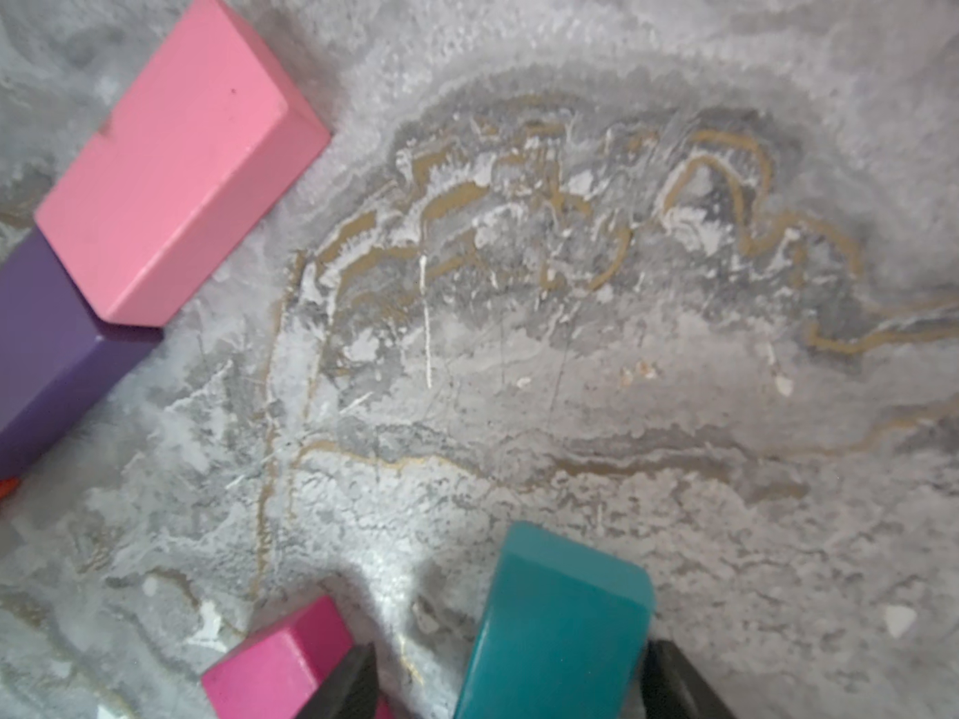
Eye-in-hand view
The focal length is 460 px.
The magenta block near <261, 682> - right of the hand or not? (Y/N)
N

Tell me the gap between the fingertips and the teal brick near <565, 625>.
About 2.1 centimetres

